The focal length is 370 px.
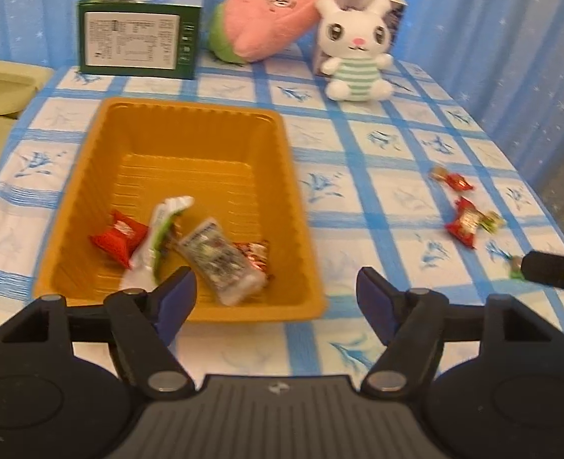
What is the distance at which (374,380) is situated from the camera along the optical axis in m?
0.06

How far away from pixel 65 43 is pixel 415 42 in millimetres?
1015

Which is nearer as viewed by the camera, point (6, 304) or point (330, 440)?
point (330, 440)

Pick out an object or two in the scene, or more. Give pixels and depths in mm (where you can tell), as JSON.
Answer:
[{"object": "red packet", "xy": [118, 236], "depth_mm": 311}, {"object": "green box", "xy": [140, 38], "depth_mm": 500}, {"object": "orange tray", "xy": [188, 116], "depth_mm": 411}, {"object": "clear-wrapped bar", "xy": [220, 262]}, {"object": "white rabbit plush", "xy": [356, 51], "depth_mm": 553}, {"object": "pink plush", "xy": [268, 26], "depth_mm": 575}]

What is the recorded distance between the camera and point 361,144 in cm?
53.6

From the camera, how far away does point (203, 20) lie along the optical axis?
1.997ft

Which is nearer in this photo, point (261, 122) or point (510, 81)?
point (261, 122)

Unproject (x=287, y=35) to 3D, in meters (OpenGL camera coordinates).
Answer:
(0.010, 0.347, -0.611)

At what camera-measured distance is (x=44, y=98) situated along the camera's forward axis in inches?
18.08

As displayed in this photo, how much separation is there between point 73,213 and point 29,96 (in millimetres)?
881

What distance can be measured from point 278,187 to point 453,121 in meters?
0.48

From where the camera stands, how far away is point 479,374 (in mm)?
61

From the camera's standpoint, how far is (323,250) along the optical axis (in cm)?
39.6

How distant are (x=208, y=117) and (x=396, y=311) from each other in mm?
368

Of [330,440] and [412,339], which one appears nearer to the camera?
[330,440]

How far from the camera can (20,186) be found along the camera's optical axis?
0.35 meters

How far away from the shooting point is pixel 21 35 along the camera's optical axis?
2.860 feet

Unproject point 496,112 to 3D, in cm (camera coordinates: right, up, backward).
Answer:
(59.4, 30.4, -87.2)
